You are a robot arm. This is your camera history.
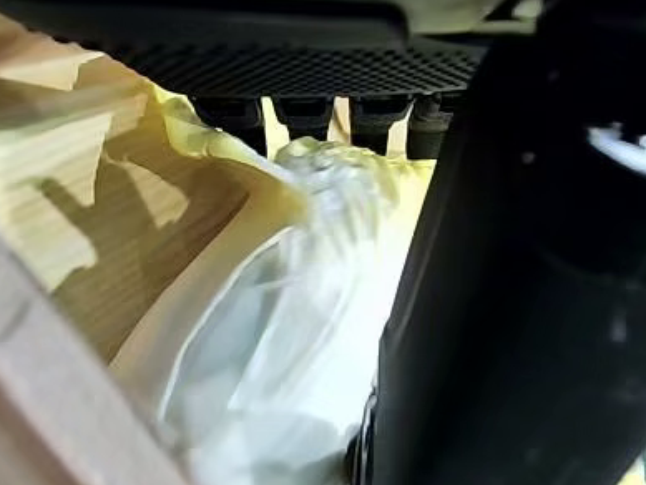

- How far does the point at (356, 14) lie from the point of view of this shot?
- 2.2 inches
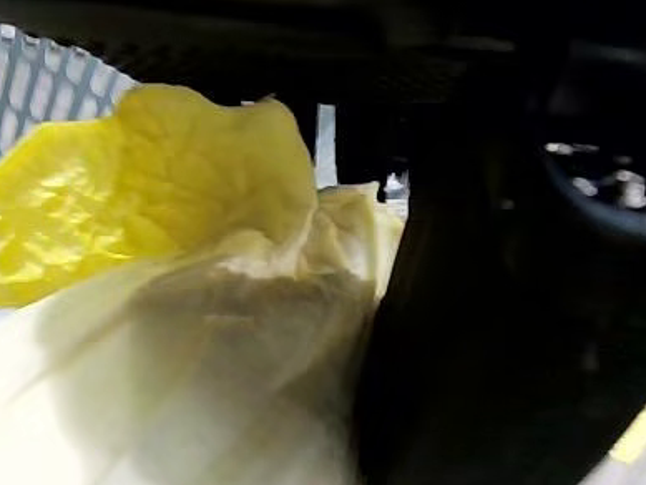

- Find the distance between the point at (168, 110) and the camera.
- 3.4 inches
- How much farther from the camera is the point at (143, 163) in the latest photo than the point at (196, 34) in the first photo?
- 1.0 inches
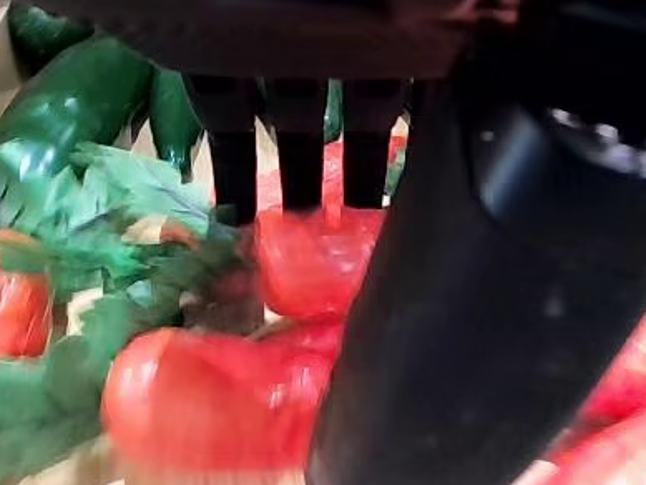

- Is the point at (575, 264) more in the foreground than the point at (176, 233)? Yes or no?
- yes
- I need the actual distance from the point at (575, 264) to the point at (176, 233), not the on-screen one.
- 5.3 inches
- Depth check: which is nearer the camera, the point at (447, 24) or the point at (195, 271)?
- the point at (447, 24)
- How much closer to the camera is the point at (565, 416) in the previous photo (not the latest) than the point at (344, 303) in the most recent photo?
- 3.1 inches
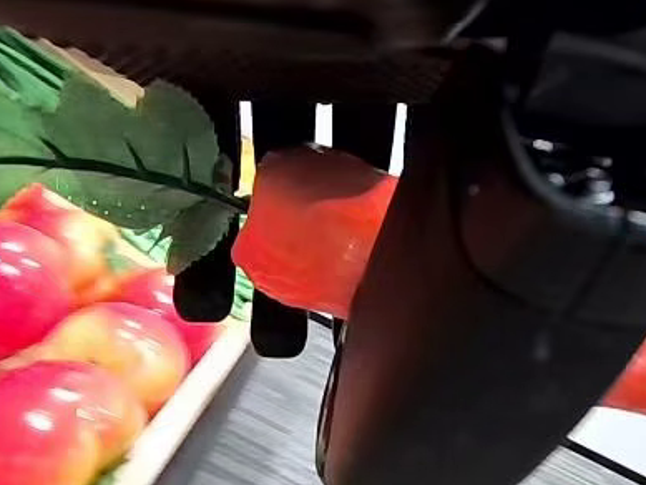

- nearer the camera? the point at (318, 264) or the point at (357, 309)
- the point at (357, 309)
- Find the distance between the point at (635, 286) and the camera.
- 2.1 inches
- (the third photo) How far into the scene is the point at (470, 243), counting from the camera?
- 2.1 inches
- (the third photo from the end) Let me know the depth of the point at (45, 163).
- 3.7 inches
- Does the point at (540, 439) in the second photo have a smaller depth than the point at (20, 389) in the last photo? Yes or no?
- yes
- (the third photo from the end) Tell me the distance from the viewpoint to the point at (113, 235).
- 3.7 inches
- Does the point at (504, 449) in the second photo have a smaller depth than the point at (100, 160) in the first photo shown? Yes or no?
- yes
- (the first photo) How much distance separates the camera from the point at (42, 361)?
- 3.4 inches
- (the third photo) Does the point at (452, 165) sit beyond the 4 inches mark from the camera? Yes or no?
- no
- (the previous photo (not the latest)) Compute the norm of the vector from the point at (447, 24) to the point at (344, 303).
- 3.8 inches
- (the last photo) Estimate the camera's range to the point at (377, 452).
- 3.1 inches
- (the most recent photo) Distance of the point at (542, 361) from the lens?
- 2.4 inches
